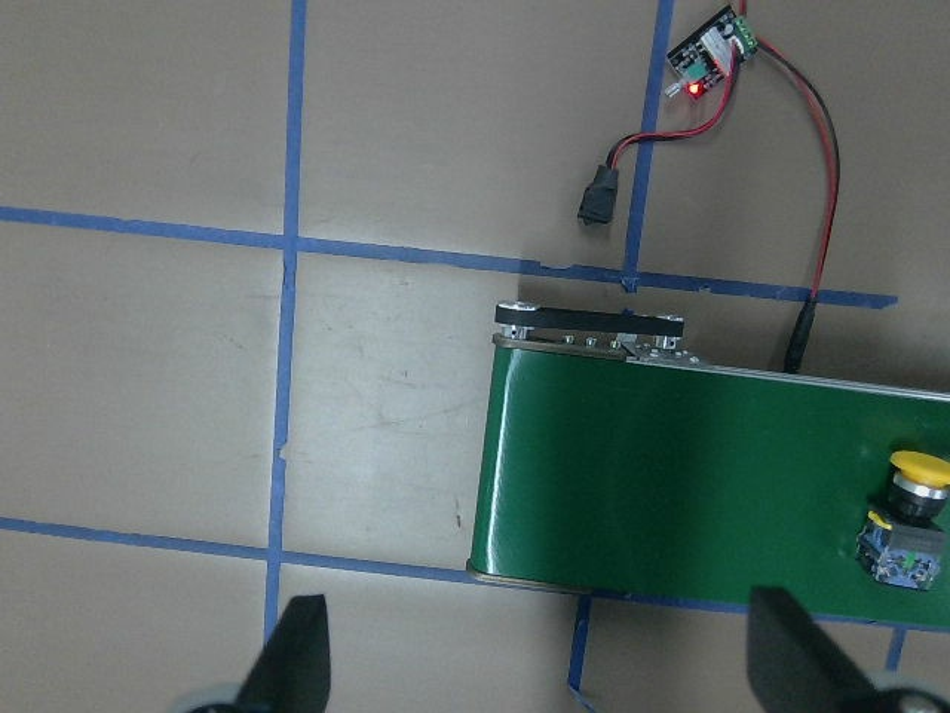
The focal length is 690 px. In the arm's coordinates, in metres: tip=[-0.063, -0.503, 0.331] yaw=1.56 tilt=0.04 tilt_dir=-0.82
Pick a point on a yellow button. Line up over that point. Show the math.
Yellow button: pixel (912, 459)
Going straight down, the gripper lands at: (515, 391)
Offset right in the picture ~ 0.240 m
Offset up in the picture ~ -0.045 m
Picture right, in the arm's axes = (cos(yaw), sin(yaw)) = (cos(1.56), sin(1.56)) = (0.011, 1.000)
Picture up, in the arm's axes = (-sin(yaw), cos(yaw)) = (-1.000, 0.011)
Move = offset right * picture right + offset up * picture up = 0.240 * (0.011, 1.000) + (-0.045) * (-1.000, 0.011) = (0.048, 0.240) m
Goal = tip + move = (-0.063, -0.503) + (0.048, 0.240) = (-0.015, -0.263) m
Distance to move = sqrt(0.048**2 + 0.240**2) = 0.245 m
Lined up already (within 0.02 m)? 0.245 >= 0.02, so no
